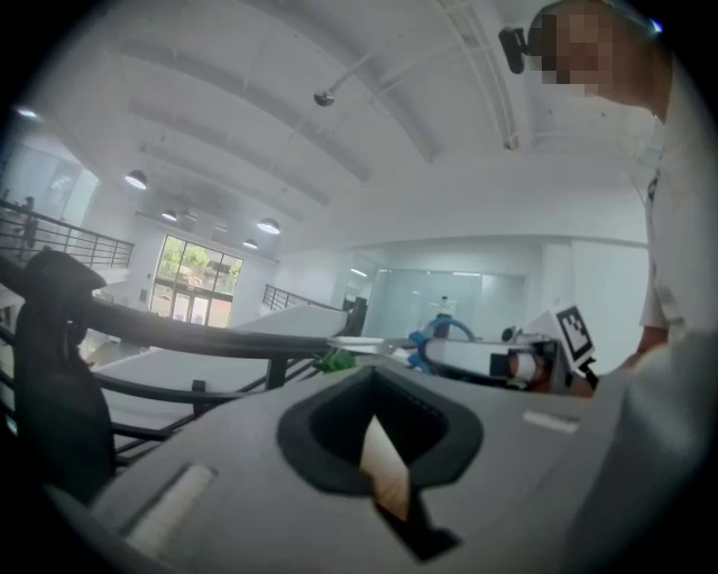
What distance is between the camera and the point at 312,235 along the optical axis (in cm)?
443.0

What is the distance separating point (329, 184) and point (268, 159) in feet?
4.996

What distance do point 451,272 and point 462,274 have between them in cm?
26.2

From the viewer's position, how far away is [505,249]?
2917mm

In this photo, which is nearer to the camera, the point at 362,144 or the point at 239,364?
the point at 239,364

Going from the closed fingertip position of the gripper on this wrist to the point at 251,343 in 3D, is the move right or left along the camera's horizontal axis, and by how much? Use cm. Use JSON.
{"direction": "left", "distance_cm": 36.0}

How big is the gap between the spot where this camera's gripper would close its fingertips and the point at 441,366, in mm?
61

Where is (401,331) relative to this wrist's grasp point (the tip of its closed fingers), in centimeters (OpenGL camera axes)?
(80.2, -114.6, -403.4)

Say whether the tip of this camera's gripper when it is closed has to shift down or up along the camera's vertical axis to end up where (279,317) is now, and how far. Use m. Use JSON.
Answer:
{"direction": "down", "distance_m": 0.363}

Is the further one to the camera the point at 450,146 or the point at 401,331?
the point at 401,331

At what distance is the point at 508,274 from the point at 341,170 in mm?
4019

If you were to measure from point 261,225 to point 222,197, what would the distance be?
9.143 ft

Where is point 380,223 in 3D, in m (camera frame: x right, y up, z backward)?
(0.197, 0.997, -2.705)

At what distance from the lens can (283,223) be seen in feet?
17.364

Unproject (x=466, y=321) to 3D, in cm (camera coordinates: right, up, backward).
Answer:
(203.1, -78.4, -322.7)

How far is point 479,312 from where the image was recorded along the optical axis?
122.12 inches

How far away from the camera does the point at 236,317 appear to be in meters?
5.622

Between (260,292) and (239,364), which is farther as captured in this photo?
(260,292)

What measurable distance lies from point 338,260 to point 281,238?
3.737m

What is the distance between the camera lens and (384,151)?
2504mm

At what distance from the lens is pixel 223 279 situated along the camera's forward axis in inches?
212.58

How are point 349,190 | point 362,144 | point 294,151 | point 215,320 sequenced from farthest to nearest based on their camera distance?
point 215,320
point 349,190
point 294,151
point 362,144

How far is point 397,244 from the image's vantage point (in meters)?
2.527

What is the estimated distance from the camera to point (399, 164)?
2700mm

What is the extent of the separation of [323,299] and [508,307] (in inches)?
151.99

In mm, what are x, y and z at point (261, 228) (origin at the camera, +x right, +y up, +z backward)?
(-2347, 1227, -3265)

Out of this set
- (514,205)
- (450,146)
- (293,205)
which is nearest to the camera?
(514,205)
